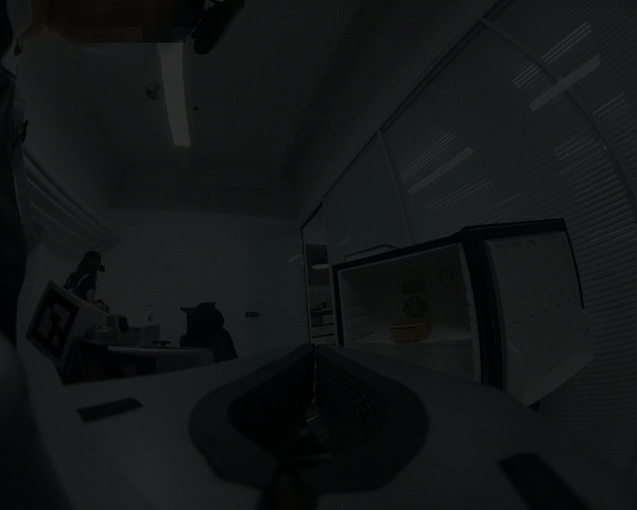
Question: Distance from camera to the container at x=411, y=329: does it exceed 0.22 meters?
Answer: Yes.

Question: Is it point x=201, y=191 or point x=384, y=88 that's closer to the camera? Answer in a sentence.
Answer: Comparing point x=201, y=191 and point x=384, y=88, the smaller distance from the camera belongs to point x=384, y=88.

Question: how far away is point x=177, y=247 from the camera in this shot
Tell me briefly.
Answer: Point x=177, y=247 is at a depth of 2.32 meters.

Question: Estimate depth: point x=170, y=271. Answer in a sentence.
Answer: From the look of it, point x=170, y=271 is 2.20 meters from the camera.

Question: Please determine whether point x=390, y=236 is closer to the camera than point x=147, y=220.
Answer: Yes.

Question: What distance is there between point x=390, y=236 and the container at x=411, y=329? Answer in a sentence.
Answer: The actual distance between point x=390, y=236 and the container at x=411, y=329 is close to 0.95 meters.

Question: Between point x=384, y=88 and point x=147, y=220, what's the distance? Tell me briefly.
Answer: distance from point x=384, y=88 to point x=147, y=220 is roughly 3.20 meters

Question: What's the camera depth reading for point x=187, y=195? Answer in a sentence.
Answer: From the viewpoint of this photo, point x=187, y=195 is 2.54 meters away.

